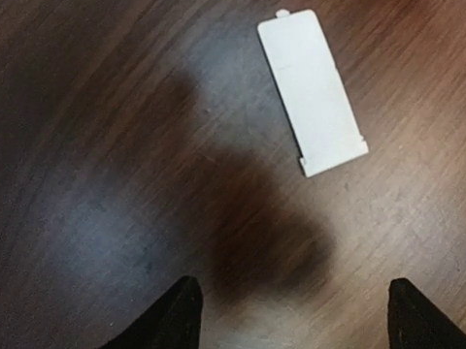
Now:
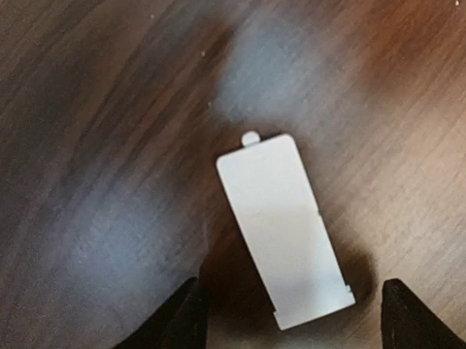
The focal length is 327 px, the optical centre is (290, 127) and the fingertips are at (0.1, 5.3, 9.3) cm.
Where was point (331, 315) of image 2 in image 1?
[349, 163]
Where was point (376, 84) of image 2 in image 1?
out of view
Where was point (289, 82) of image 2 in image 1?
out of view
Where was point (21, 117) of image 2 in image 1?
[83, 4]
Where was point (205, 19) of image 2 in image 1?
out of view
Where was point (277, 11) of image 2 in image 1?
out of view
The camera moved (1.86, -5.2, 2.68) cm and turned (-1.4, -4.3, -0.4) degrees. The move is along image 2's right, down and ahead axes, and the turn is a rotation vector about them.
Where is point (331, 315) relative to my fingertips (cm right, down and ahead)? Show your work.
Same point in image 1: (349, 163)
Lens distortion: too large to triangulate
Depth ≈ 10.0 cm
Right of the camera ≈ 1.4 cm
Down from the camera ≈ 6.5 cm
From the fingertips = (right, down, depth) - fingertips = (1.4, 6.5, 10.0) - (0.1, 5.3, 9.3) = (1.3, 1.2, 0.7) cm
Would closing now pinch that exact spot? maybe
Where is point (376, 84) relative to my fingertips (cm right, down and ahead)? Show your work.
Same point in image 1: out of view, so can't triangulate
Depth ≈ 10.2 cm
Right of the camera = (x - centre x) · depth / focal length = (376 - 290) · 10.2 / 327 = 2.7 cm
Down from the camera = (y - centre y) · depth / focal length = (84 - 127) · 10.2 / 327 = -1.3 cm
From the fingertips = (right, down, depth) - fingertips = (2.7, -1.3, 10.2) - (0.1, 5.3, 9.3) = (2.6, -6.6, 0.9) cm
Would closing now pinch that exact spot? no
